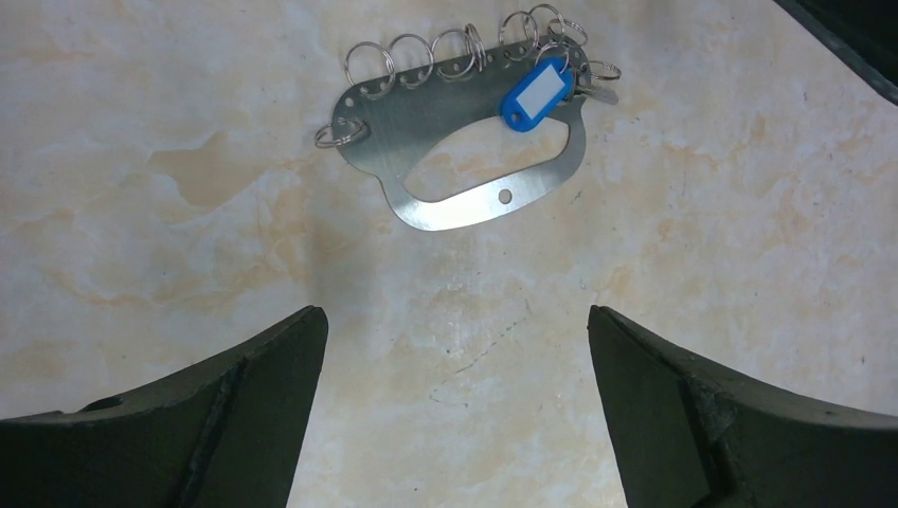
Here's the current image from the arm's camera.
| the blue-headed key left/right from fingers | right 47 millimetres |
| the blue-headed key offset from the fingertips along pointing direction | 146 millimetres |
